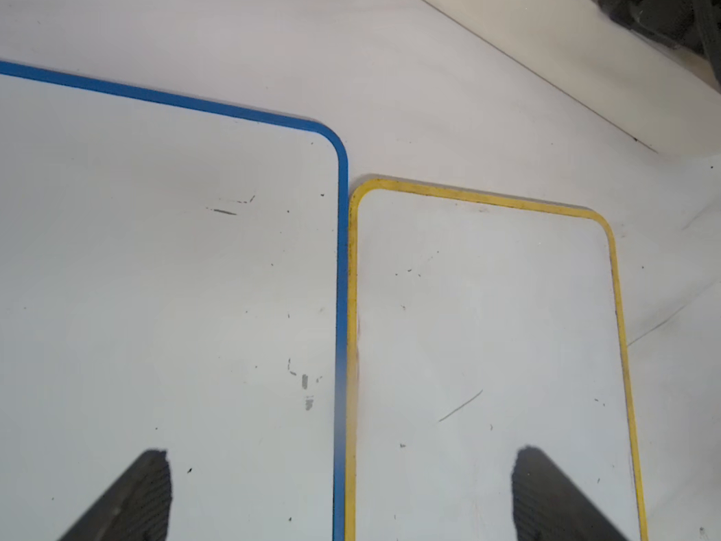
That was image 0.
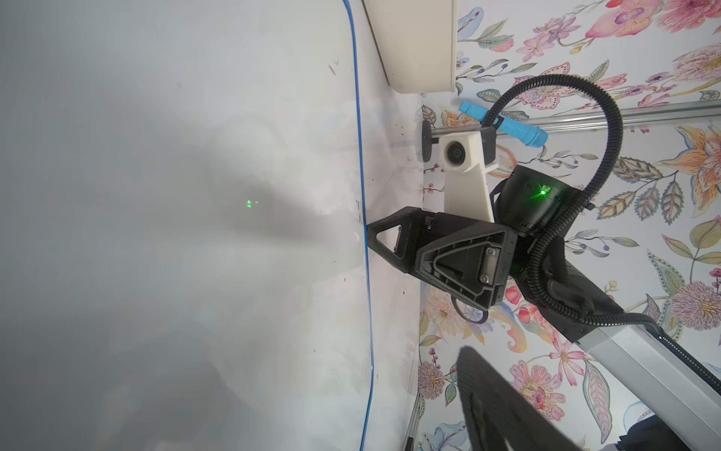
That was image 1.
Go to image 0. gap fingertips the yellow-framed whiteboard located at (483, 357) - 20 centimeters
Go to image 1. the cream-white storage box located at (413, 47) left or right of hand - right
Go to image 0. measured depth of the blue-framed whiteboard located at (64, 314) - 20 centimeters
